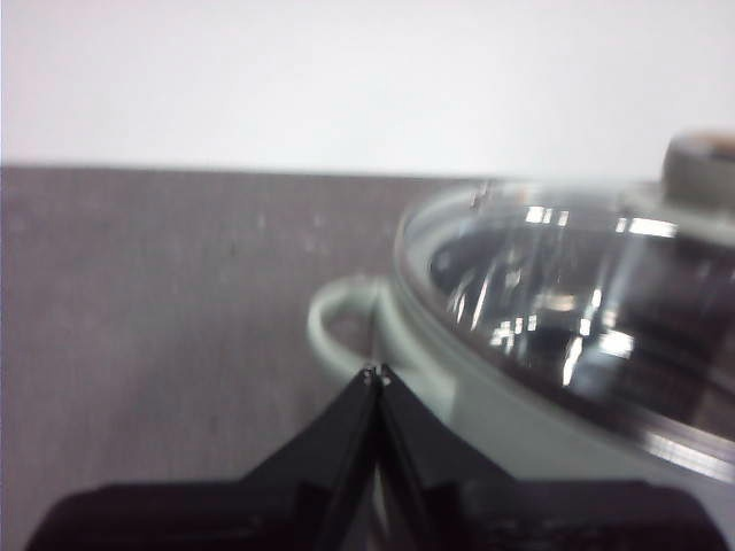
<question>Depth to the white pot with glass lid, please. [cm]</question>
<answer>Maybe 34 centimeters.</answer>
